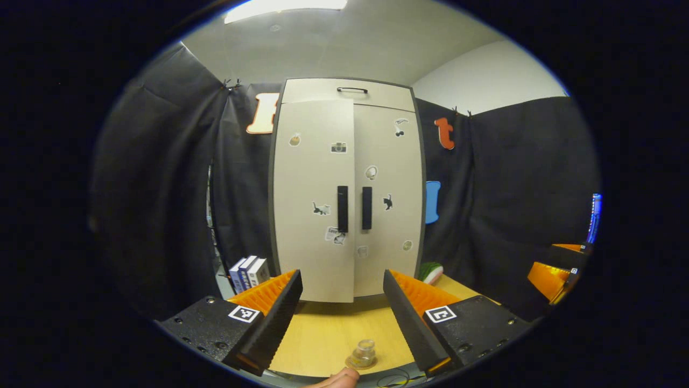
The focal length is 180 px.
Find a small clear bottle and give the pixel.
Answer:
(364,351)

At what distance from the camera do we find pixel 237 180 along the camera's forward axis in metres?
0.78

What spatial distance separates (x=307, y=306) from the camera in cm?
61.0

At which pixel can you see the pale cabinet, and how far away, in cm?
(344, 91), 50.8 cm

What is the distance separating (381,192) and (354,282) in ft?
1.19

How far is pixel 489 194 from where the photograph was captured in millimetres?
843

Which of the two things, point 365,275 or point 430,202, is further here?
point 430,202

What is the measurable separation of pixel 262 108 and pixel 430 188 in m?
1.07

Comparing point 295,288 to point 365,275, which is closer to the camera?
point 295,288

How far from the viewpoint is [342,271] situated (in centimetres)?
48.3

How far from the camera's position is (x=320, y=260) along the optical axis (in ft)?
1.60

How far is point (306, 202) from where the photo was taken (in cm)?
48.3

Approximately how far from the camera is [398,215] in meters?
0.52

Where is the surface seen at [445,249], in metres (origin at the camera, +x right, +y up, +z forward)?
(0.688, -0.404, 0.961)

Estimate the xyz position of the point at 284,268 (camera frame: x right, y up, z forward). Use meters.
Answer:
(-0.191, -0.265, 0.494)

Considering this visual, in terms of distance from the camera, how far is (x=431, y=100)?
164.5 centimetres

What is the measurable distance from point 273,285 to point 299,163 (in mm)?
418

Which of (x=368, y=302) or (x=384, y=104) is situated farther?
(x=368, y=302)

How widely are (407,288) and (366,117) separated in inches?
21.49
